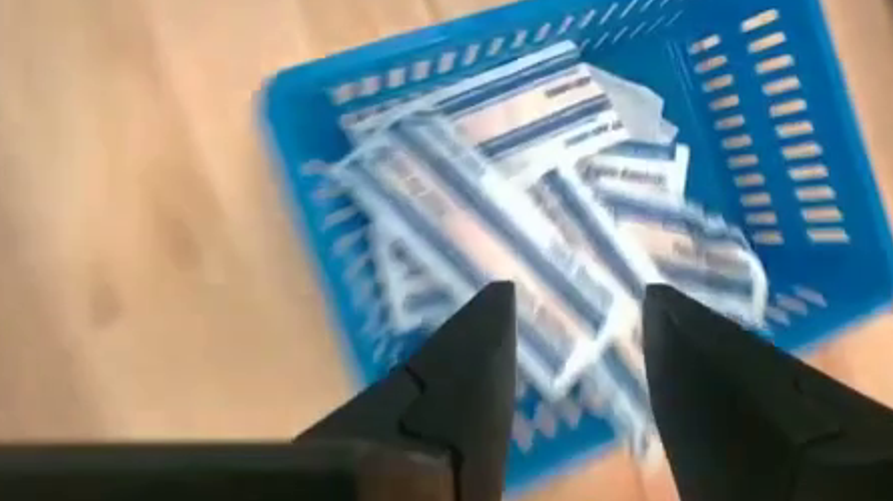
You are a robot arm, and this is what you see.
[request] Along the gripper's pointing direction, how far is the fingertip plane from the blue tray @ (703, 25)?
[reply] approx. 13.6 cm
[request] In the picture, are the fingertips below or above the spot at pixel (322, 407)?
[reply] above
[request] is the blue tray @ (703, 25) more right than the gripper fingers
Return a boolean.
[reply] true
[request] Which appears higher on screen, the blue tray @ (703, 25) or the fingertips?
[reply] the blue tray @ (703, 25)
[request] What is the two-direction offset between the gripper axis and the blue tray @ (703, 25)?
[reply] right: 5.3 cm, up: 3.2 cm
